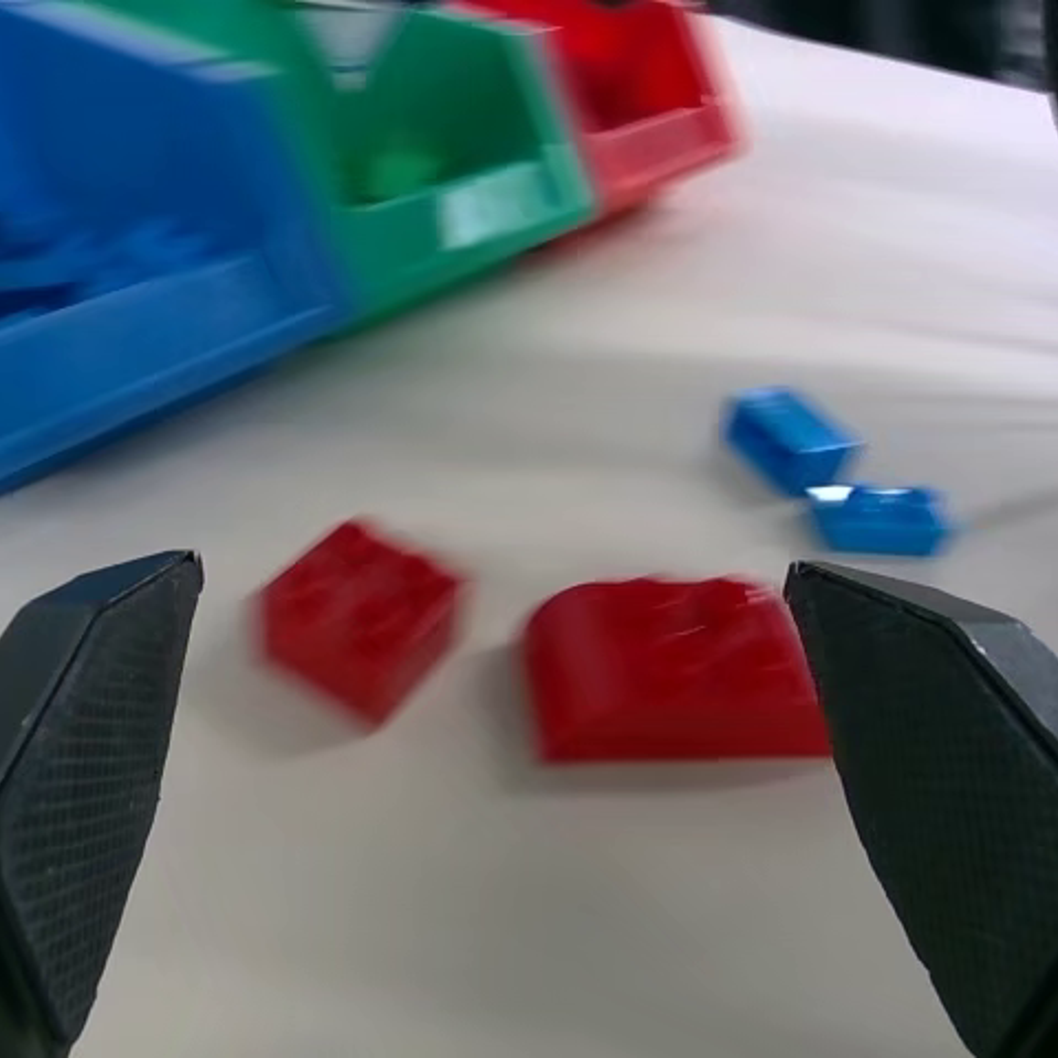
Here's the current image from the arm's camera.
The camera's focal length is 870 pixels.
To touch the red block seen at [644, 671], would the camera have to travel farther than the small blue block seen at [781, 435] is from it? no
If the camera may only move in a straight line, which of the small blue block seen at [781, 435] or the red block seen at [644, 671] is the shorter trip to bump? the red block
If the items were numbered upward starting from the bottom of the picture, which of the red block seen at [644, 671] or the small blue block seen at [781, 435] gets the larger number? the small blue block
